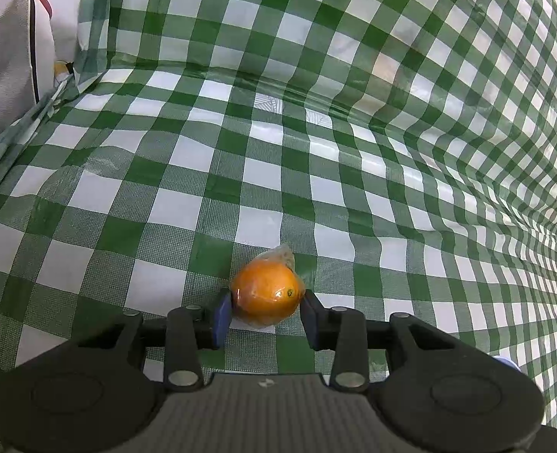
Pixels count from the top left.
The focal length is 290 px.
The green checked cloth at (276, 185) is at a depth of 23.7 centimeters.
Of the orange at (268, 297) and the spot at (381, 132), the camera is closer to the orange at (268, 297).
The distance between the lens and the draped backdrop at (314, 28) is 25.8 centimeters.
